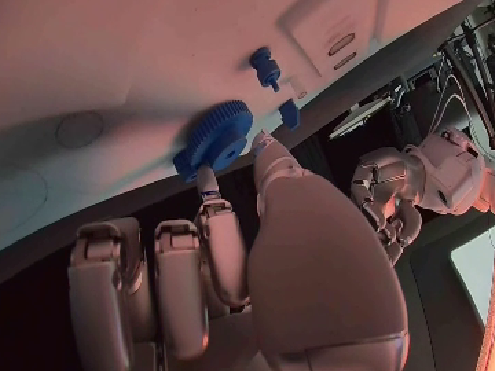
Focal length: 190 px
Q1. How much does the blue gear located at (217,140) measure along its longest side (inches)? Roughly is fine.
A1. 3 inches

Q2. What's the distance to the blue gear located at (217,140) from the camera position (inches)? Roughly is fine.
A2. 5 inches

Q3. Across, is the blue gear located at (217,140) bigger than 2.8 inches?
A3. no

